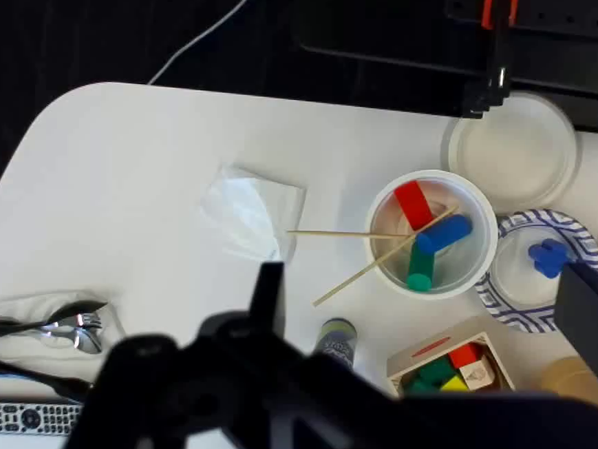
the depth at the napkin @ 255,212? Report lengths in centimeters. 65.1 centimeters
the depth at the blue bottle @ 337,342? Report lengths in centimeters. 61.4 centimeters
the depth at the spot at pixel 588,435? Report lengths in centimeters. 8.3 centimeters
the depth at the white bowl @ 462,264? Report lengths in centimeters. 59.7 centimeters
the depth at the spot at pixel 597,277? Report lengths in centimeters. 14.0 centimeters
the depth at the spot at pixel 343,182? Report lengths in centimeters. 64.8 centimeters
